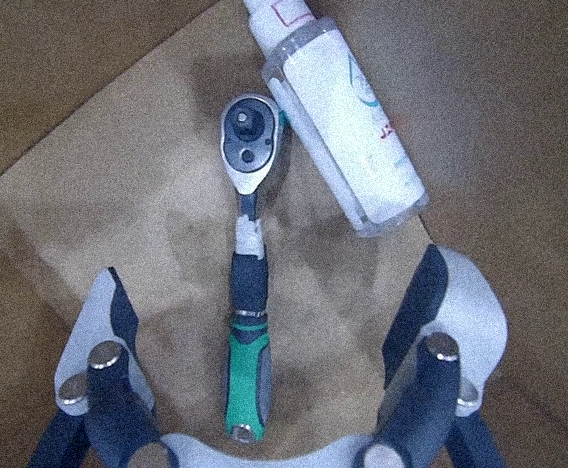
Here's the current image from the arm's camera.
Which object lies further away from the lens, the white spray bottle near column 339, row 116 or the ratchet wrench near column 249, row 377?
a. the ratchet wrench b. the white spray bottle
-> a. the ratchet wrench
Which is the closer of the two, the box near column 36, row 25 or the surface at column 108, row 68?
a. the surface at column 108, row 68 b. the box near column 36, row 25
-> b. the box near column 36, row 25
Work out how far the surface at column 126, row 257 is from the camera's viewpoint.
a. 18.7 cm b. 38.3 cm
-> a. 18.7 cm
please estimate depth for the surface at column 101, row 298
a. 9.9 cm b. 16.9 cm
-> a. 9.9 cm
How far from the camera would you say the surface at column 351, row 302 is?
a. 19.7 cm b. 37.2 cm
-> a. 19.7 cm
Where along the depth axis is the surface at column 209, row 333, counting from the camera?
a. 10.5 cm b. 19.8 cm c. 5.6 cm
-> b. 19.8 cm
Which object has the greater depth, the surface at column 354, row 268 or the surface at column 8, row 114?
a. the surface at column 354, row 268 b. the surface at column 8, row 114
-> a. the surface at column 354, row 268
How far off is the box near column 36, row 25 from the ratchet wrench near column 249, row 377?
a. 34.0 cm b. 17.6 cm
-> b. 17.6 cm
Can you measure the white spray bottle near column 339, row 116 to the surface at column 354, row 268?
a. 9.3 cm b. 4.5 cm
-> a. 9.3 cm
